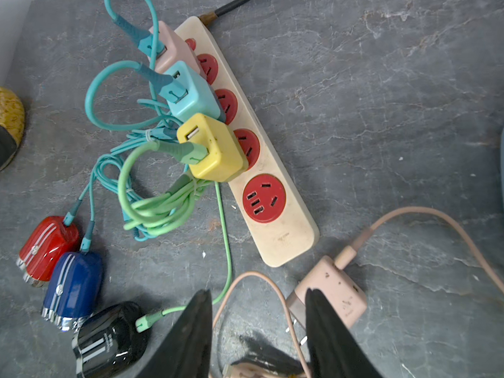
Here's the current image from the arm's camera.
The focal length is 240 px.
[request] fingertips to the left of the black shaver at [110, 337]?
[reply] no
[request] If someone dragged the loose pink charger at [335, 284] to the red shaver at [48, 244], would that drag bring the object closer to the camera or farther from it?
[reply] farther
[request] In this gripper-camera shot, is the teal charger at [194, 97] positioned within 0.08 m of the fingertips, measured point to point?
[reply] no
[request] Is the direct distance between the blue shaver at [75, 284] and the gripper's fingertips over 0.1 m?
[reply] yes
